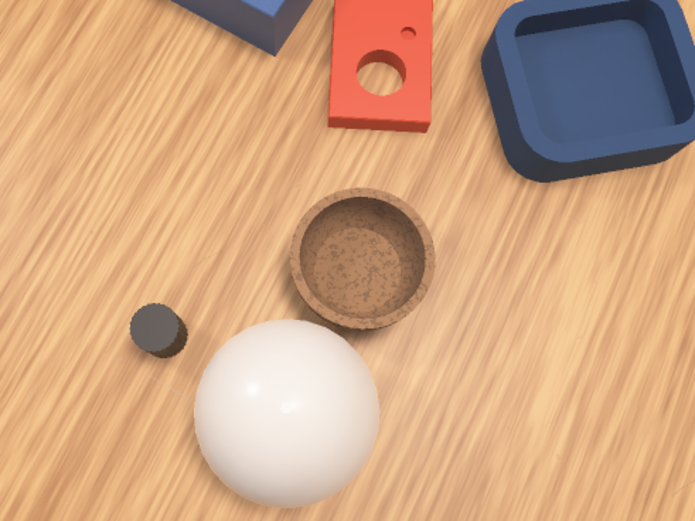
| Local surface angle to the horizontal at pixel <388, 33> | 0 degrees |
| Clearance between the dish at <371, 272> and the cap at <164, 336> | 4.7 centimetres |
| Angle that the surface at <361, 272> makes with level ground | 0 degrees |
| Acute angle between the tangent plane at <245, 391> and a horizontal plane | 24 degrees |
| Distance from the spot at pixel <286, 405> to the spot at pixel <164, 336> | 6.9 centimetres |
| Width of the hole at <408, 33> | 0.7 centimetres |
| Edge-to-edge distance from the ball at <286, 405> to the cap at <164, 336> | 1.9 centimetres |
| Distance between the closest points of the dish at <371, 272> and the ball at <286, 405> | 0.6 centimetres |
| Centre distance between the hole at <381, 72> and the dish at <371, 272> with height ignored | 8.9 centimetres |
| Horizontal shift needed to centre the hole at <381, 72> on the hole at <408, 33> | 2.3 centimetres |
